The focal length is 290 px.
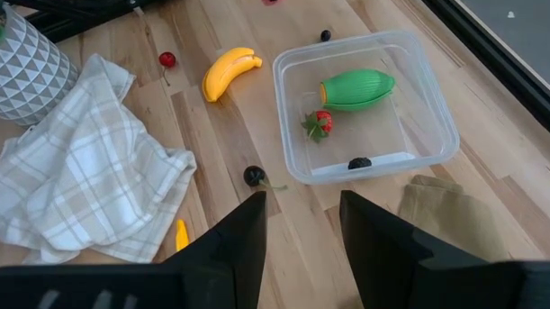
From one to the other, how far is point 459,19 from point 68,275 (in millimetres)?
492

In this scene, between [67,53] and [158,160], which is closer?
[158,160]

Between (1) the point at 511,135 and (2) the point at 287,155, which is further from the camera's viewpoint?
(1) the point at 511,135

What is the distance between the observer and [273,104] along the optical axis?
0.402 metres

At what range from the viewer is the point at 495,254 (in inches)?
11.30

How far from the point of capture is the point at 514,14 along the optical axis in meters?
1.412

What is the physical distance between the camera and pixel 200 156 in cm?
38.8

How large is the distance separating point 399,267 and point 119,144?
1.171 feet

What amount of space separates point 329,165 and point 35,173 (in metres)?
0.362

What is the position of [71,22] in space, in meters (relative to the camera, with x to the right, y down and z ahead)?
(-0.358, -0.231, 0.512)

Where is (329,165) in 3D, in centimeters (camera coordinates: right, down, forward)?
(6.7, 1.3, 35.5)

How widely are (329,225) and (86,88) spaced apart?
0.334 metres

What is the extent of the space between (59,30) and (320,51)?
47.2 cm

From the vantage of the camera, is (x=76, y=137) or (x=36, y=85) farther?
(x=36, y=85)

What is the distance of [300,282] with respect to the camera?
1.019ft

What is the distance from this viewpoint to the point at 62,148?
357 millimetres

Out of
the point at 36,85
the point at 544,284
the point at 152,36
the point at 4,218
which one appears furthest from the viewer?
the point at 152,36

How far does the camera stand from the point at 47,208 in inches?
12.51

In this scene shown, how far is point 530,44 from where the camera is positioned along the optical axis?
52.52 inches

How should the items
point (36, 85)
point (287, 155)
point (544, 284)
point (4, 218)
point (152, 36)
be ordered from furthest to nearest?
point (152, 36), point (36, 85), point (4, 218), point (287, 155), point (544, 284)

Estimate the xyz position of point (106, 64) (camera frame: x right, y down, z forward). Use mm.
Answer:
(-254, -136, 440)

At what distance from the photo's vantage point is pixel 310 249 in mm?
322

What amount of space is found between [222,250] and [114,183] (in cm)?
33.0
